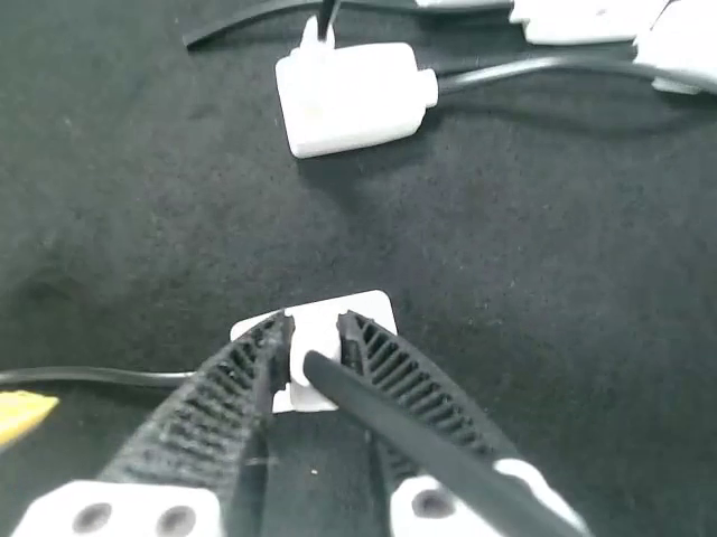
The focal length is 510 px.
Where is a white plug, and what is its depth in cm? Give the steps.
Location: (352, 97)
Edges: (279, 93), (417, 67)
Size in pixels = √((417 − 279)² + (93 − 67)²) = 140 px
True size ≈ 4.9 cm
Depth = focal length × true size ÷ size in pixels = 510 × 4.9 ÷ 140 = 17.9 cm
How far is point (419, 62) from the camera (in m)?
0.20
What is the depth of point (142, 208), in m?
0.18
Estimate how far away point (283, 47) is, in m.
0.20
